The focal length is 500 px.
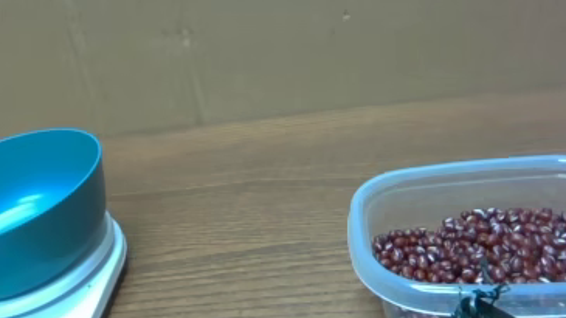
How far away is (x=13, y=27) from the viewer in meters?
0.601

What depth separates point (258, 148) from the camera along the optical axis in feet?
1.869

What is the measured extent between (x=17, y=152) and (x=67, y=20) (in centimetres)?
24.3

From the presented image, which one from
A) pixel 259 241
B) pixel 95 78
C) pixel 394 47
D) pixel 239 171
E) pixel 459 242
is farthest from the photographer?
pixel 95 78

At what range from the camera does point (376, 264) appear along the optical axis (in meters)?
0.271

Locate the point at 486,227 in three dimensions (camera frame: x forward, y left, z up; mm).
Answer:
(324, -119, -40)

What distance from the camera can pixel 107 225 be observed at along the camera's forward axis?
39.3 cm

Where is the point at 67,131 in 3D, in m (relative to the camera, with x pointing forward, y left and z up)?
(0.414, 0.187, 0.024)

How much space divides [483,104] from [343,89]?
150 millimetres

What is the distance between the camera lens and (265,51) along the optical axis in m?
0.601

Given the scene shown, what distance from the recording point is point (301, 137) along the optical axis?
22.75 inches

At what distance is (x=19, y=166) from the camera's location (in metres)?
0.424

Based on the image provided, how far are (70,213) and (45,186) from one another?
0.128 m

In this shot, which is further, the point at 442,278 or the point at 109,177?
the point at 109,177

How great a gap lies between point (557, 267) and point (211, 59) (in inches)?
17.02

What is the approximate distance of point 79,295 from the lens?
0.350m

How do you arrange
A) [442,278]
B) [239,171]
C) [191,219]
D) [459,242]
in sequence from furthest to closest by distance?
[239,171] → [191,219] → [459,242] → [442,278]

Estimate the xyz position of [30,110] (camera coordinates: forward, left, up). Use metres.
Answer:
(0.656, 0.351, 0.066)

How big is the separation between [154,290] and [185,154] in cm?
22.6

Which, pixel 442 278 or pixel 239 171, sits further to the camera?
pixel 239 171

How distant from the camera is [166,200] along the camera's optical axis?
494 mm

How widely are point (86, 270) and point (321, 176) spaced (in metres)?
0.237

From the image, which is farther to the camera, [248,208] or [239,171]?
[239,171]
